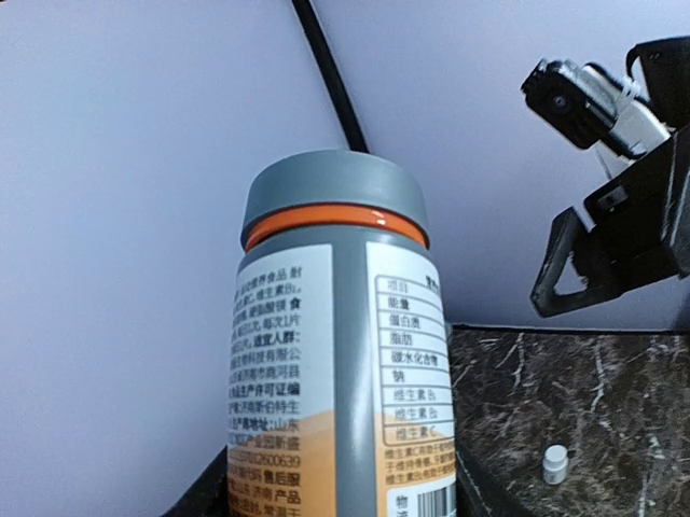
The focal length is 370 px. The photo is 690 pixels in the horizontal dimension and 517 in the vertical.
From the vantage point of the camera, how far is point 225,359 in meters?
0.597

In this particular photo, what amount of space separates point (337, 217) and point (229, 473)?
0.205 ft

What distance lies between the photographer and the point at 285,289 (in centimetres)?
7.6

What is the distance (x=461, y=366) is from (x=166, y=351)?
22.13 inches

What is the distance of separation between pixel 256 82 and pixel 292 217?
2.296 feet

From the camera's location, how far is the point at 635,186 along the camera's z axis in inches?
6.28

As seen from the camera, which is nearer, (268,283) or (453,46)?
(268,283)

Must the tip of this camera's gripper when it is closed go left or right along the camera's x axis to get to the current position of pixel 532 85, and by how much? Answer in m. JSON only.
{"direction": "right", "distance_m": 0.106}

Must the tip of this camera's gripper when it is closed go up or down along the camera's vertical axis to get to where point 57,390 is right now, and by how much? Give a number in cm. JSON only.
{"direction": "down", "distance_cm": 12.9}

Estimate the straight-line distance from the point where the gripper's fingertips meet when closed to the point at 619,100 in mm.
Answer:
229

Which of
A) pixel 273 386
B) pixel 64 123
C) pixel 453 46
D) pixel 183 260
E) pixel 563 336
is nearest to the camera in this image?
pixel 273 386

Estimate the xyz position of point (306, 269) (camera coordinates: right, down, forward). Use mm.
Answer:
(-6, 2, 77)

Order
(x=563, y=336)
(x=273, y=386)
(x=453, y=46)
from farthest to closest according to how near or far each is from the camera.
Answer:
1. (x=563, y=336)
2. (x=453, y=46)
3. (x=273, y=386)

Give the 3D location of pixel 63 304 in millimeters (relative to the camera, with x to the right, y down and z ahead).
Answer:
(-381, 61, 416)

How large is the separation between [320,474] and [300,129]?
0.765 meters

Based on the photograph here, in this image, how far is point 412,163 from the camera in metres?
0.791

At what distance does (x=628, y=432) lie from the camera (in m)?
0.389

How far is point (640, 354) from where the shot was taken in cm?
49.5

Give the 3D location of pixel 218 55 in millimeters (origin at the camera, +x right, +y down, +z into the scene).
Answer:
(-225, -391, 607)

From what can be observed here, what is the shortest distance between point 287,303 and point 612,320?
83.8 centimetres

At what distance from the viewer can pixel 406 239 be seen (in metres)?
0.087

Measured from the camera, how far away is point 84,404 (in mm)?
420

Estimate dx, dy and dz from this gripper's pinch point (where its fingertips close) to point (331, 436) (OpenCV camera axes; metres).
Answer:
(-0.003, -0.021, -0.028)

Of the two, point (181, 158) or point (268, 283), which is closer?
point (268, 283)

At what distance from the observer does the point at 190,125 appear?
572 millimetres

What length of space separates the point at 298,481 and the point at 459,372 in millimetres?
712

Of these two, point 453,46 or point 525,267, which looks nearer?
point 453,46
